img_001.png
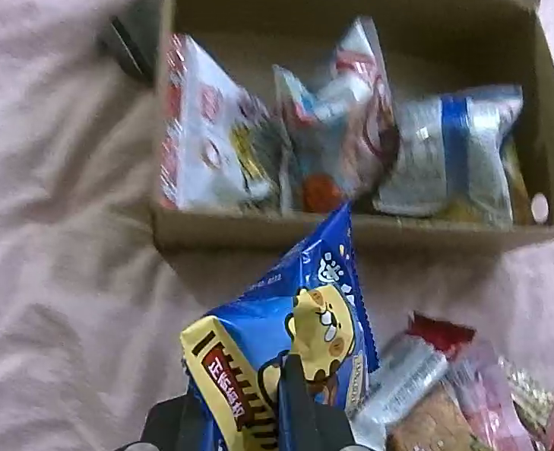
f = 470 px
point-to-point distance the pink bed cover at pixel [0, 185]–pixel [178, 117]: 13.3 cm
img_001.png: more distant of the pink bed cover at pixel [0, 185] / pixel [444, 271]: Pixel [444, 271]
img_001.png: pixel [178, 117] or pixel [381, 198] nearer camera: Pixel [178, 117]
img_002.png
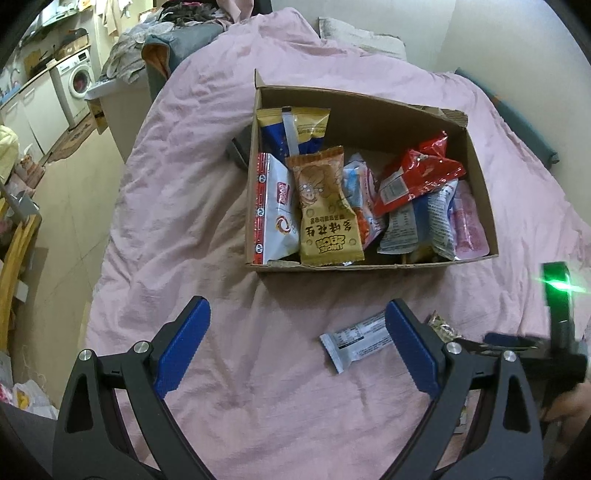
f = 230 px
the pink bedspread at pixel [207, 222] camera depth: 26.2 cm
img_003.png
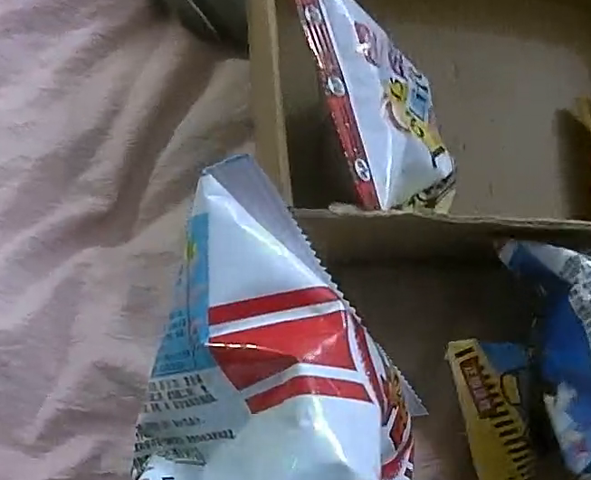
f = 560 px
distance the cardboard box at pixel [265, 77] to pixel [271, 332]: 11.1 cm
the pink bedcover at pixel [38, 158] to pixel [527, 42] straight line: 27.5 cm
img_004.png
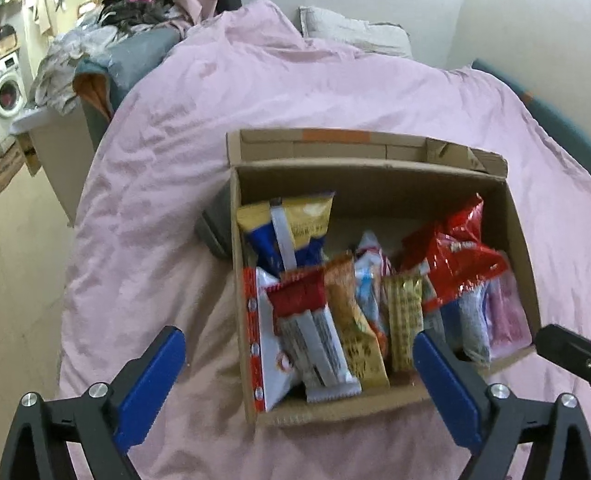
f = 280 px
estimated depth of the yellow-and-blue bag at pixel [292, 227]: 20.2 cm
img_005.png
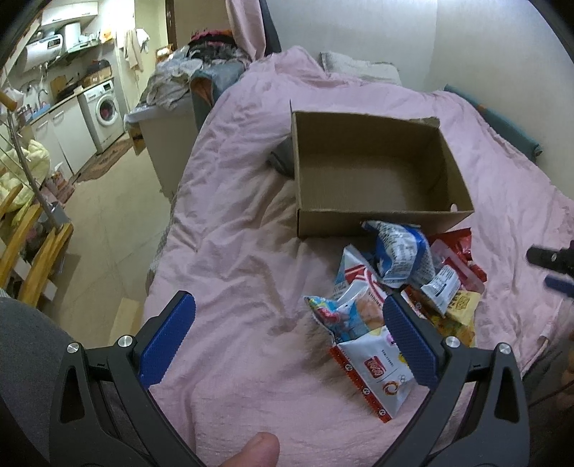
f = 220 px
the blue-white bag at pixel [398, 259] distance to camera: 21.0 cm
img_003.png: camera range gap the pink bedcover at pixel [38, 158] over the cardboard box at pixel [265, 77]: 7.6 cm
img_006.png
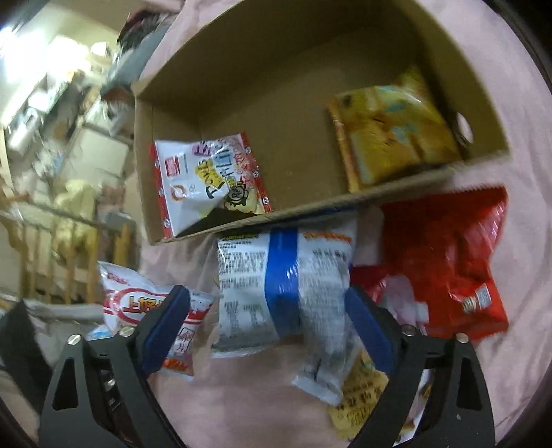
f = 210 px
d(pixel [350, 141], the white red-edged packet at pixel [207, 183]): 12.7 cm
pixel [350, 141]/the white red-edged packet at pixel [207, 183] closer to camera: Pixel [350, 141]
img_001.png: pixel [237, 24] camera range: 33.3 cm
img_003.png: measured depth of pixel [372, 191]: 17.1 cm
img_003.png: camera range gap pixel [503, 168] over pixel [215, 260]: 17.6 cm
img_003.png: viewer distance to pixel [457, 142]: 27.5 cm
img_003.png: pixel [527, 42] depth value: 29.9 cm
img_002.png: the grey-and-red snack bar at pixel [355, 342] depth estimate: 19.8 cm
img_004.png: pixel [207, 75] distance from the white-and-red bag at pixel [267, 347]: 53.4 cm
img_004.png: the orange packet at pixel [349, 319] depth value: 19.4 cm
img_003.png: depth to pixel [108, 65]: 29.2 cm
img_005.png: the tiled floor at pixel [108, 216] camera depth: 102.9 cm
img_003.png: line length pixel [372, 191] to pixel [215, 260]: 8.5 cm
